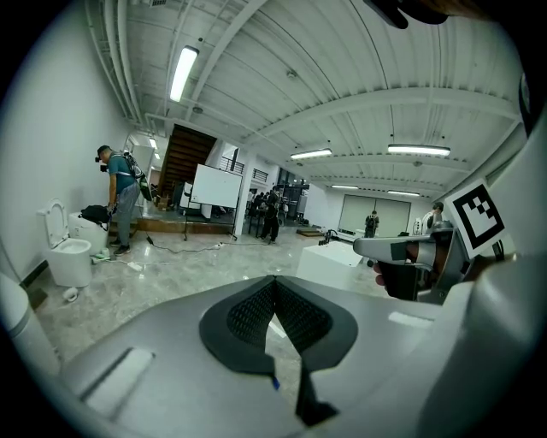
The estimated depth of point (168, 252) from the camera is 1.69 m.
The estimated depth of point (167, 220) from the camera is 2.48 m.
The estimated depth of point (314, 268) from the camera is 1.62 m.
